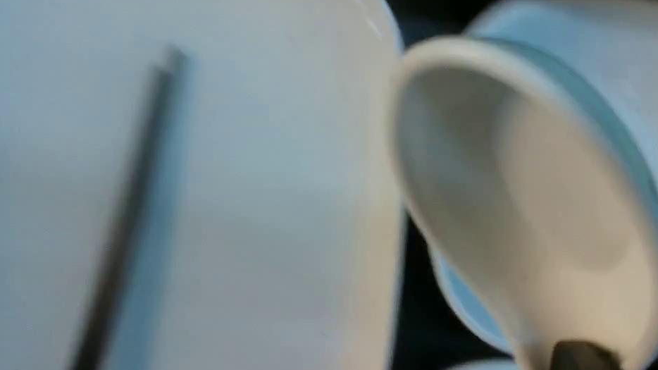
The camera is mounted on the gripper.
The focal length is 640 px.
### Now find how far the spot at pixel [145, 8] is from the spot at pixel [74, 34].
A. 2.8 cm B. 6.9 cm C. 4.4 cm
A.

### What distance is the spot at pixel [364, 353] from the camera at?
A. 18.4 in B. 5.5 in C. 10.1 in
C.

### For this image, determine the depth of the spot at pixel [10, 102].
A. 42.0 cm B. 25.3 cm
B.

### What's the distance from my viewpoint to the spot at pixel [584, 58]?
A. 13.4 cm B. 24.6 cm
B.

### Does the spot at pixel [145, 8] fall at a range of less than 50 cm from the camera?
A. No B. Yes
B.

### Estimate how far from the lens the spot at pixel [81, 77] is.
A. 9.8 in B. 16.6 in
A.

